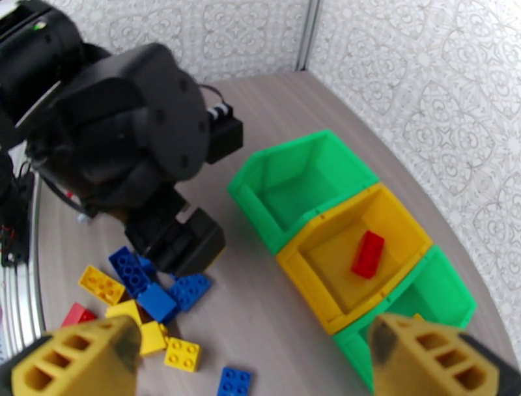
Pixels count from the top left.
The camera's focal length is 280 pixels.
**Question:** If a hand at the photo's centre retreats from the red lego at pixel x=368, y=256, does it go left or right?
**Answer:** left

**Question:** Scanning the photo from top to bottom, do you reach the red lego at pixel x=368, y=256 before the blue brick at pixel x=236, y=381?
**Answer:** yes

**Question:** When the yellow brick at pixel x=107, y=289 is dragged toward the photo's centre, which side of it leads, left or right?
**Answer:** right

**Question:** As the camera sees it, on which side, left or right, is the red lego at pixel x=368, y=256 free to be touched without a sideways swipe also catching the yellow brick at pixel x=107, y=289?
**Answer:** right

